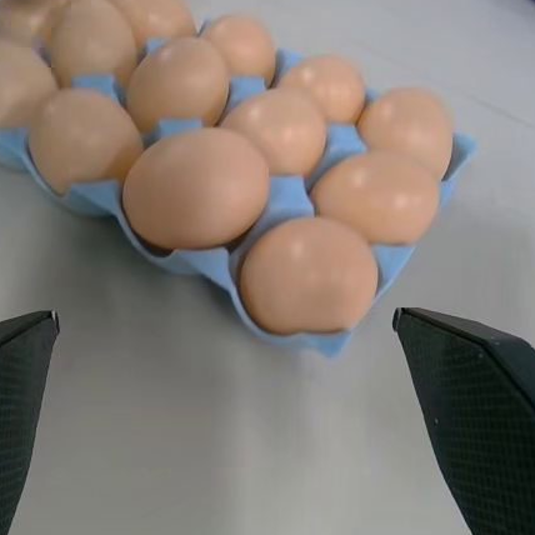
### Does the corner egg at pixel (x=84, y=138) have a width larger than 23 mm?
yep

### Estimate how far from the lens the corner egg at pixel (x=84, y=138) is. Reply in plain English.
Measured from the camera, the corner egg at pixel (x=84, y=138) is 168 mm away.

